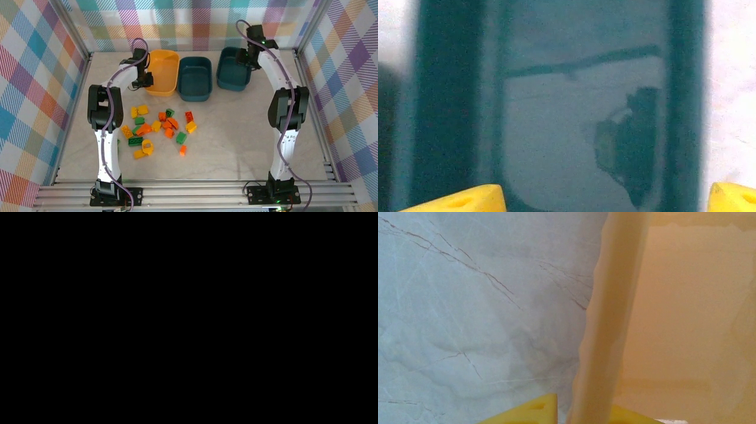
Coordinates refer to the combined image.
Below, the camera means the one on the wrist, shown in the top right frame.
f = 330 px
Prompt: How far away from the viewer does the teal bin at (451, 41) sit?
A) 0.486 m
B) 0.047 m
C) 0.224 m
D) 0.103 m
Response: C) 0.224 m

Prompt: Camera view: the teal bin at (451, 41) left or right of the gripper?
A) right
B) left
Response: B) left

